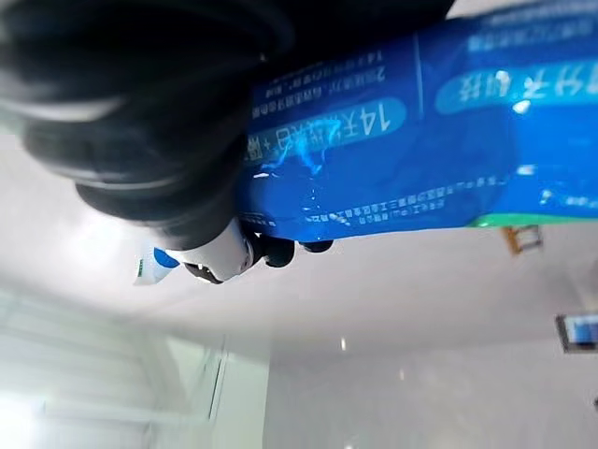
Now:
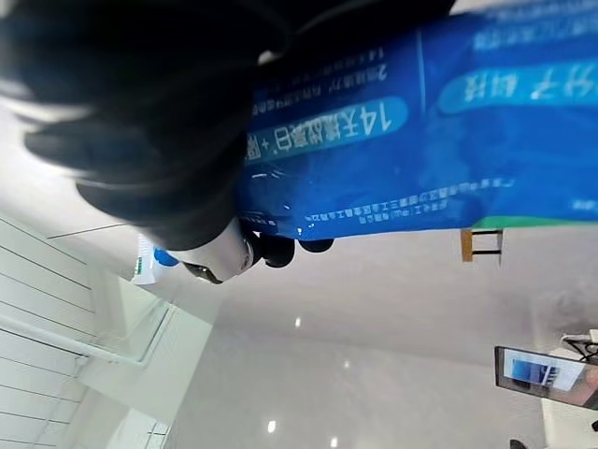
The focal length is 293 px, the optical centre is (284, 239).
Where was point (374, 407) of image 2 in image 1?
[450, 406]
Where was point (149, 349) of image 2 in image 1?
[211, 404]
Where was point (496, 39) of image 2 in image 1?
moved
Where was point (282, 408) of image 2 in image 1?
[360, 430]
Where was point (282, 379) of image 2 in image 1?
[351, 401]
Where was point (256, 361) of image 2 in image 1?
[320, 390]
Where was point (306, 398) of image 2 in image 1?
[380, 414]
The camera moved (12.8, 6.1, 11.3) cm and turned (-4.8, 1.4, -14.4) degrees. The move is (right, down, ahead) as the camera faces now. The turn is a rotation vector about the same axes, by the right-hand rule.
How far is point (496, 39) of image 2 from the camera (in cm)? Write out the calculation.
Same point in image 1: it moved, so can't triangulate
Depth by eye ~ 6.8 cm
